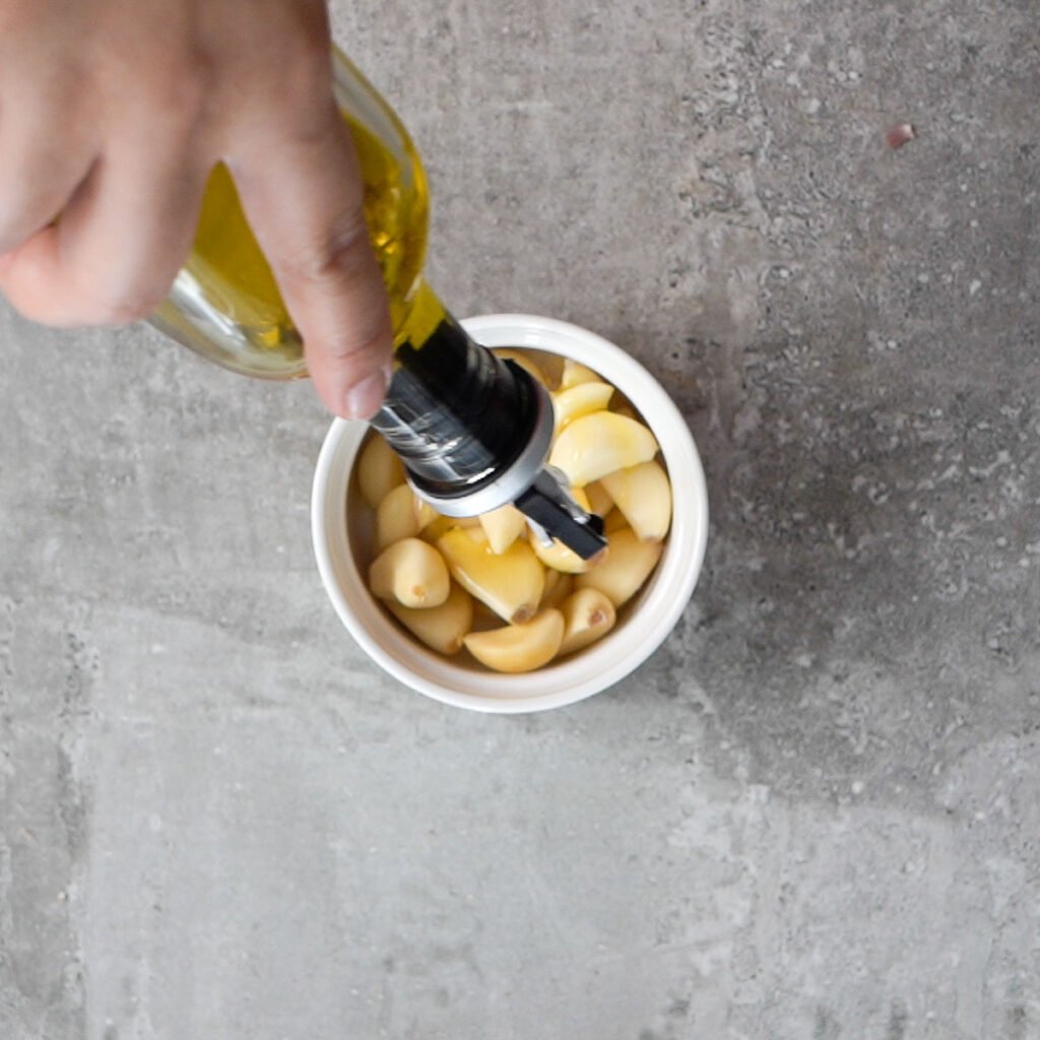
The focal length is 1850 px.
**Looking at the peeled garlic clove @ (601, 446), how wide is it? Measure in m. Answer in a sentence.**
From the image, the width of the peeled garlic clove @ (601, 446) is estimated at 0.014 m.

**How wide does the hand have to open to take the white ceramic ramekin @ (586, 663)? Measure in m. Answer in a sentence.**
The real-world width of the white ceramic ramekin @ (586, 663) is close to 0.090 m.

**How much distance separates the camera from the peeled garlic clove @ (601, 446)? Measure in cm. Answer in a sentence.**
The distance from the camera to the peeled garlic clove @ (601, 446) is 41.7 cm.

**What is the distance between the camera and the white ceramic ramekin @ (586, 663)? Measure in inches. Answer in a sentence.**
The distance from the camera to the white ceramic ramekin @ (586, 663) is 16.8 in.

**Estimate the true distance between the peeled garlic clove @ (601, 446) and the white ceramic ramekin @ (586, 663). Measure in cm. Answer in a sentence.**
A string stretched from the peeled garlic clove @ (601, 446) to the white ceramic ramekin @ (586, 663) would measure 5.1 cm.

